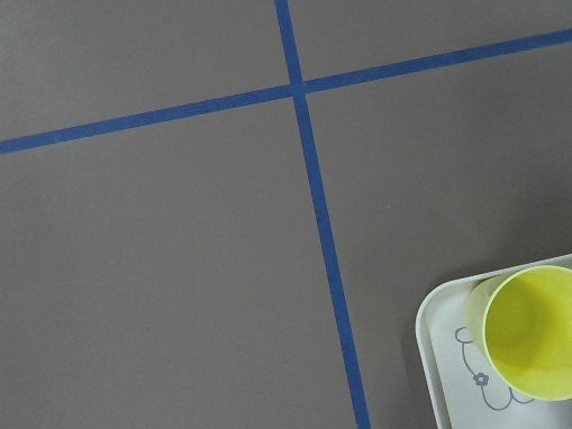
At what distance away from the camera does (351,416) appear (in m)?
0.382

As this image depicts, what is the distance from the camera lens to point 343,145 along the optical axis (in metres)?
0.397

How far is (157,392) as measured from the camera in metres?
0.394

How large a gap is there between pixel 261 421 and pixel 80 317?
0.513 ft

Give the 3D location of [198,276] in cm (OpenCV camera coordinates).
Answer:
(-6.6, 4.7, 39.8)

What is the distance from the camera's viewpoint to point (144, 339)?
1.305 ft

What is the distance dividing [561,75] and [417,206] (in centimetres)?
15.0

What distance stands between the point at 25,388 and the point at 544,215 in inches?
16.14

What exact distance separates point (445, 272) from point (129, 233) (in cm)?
24.0

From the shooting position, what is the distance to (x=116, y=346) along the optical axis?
1.309ft

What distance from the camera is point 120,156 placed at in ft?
1.341

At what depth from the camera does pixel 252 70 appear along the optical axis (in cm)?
40.6

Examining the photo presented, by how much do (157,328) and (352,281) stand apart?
0.491ft

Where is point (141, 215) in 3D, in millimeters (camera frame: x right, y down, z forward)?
(-110, 0, 405)

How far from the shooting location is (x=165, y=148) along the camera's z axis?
0.407 meters

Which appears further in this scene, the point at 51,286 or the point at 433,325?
the point at 51,286

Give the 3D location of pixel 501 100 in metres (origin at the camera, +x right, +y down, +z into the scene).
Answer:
(0.165, -0.087, 0.390)

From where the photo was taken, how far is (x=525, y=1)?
0.394 m

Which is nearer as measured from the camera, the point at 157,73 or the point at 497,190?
the point at 497,190

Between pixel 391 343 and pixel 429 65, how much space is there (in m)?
0.213
